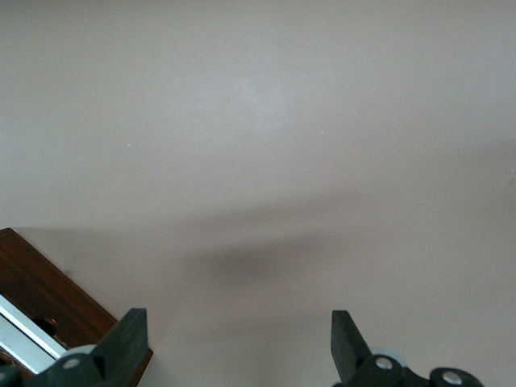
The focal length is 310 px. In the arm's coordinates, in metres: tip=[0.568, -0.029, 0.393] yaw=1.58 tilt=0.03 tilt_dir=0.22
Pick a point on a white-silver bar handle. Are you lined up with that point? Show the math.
White-silver bar handle: pixel (24, 339)
Going straight down, the gripper lands at: (250, 184)
Gap right in the picture ≈ -0.313 m
Gap up in the picture ≈ -0.186 m
Picture right, in the arm's axes = (cos(yaw), sin(yaw)) = (cos(1.58), sin(1.58)) = (-0.009, 1.000)
Picture up, in the arm's axes = (-sin(yaw), cos(yaw)) = (-1.000, -0.009)
Move = gap right × picture right + gap up × picture up = -0.313 × (-0.009, 1.000) + (-0.186) × (-1.000, -0.009) = (0.189, -0.311) m
Target = tip + move = (0.568, -0.029) + (0.189, -0.311) = (0.757, -0.340) m
Length of the move = √(0.189² + (-0.311)²) = 0.364 m
Lined up (within 0.02 m)? 0.364 ≥ 0.02, so no
